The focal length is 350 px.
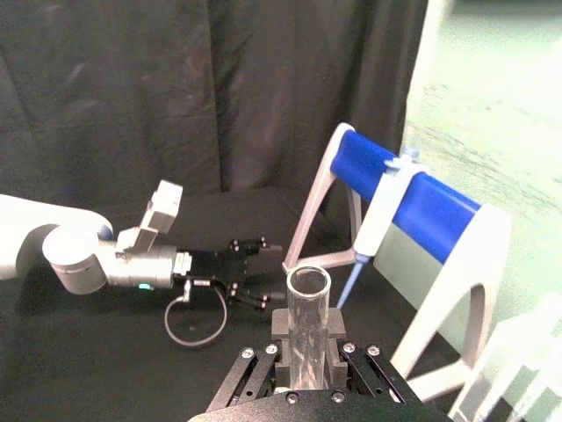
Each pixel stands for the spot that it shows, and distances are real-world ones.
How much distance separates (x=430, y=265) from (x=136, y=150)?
79.6cm

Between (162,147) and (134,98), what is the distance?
120 mm

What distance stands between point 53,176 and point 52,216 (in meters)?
0.38

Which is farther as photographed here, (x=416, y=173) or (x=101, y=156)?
(x=101, y=156)

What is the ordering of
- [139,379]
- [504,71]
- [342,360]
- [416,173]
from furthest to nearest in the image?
1. [504,71]
2. [139,379]
3. [416,173]
4. [342,360]

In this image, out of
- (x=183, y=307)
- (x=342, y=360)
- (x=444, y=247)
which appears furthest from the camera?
(x=183, y=307)

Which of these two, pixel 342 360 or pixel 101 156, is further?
pixel 101 156

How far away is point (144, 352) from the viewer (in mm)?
476

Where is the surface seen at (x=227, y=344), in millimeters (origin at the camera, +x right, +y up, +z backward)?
(-75, -191, -497)

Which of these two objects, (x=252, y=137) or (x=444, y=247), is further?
(x=252, y=137)

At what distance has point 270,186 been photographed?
0.95 meters

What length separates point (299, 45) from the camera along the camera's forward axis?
78.7 centimetres

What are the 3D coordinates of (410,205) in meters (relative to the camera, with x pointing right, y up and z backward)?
(0.150, 0.008, -0.398)

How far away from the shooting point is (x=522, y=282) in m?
0.69

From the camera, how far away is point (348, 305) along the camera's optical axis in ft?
1.91

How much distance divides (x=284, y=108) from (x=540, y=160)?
54.3 cm

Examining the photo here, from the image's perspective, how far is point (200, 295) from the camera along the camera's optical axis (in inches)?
22.59

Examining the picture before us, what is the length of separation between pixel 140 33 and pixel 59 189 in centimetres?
38.6

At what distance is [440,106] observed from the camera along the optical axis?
2.692ft

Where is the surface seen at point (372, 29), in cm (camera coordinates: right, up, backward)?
(21.5, 42.4, -79.9)

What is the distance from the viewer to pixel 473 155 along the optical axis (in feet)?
2.48

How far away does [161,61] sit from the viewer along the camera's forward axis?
707 mm

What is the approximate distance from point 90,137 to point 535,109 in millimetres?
884
